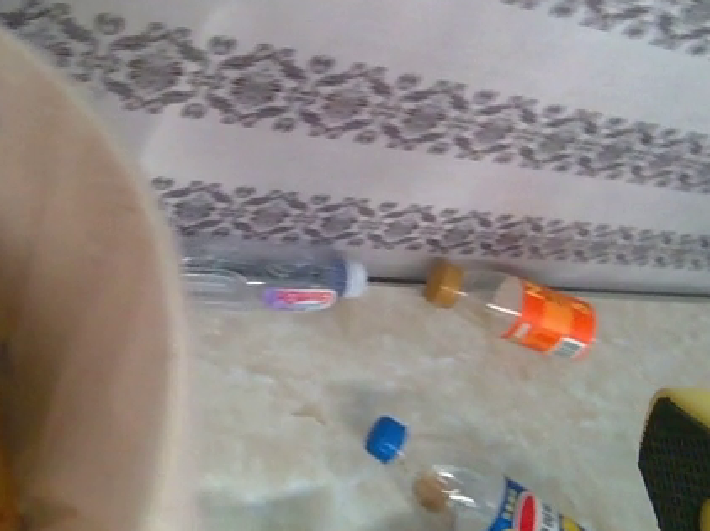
How far apart are the jaw tips and the blue-labelled bottle at (485, 509) (cm)? Round it. Leave out the unit. 44
